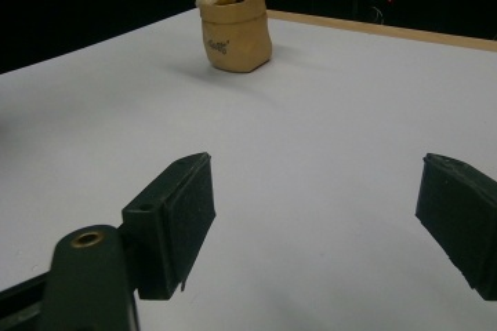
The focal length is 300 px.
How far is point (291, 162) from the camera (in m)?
0.229
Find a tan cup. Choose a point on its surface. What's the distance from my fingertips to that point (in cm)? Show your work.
Where the fingertips would meet: at (315, 182), depth ≈ 11.2 cm
Tan cup: at (235, 22), depth ≈ 32.2 cm
Ahead = object depth - fingertip depth = 32.2 - 11.2 = 21.0 cm
Right of the fingertips ≈ -7.0 cm
Down from the fingertips ≈ -16.1 cm
Distance = sqrt(ahead^2 + right^2 + down^2) = sqrt(21.0^2 + (-7.0)^2 + (-16.1)^2) = 27.4 cm
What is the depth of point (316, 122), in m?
0.267
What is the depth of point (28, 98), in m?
0.361
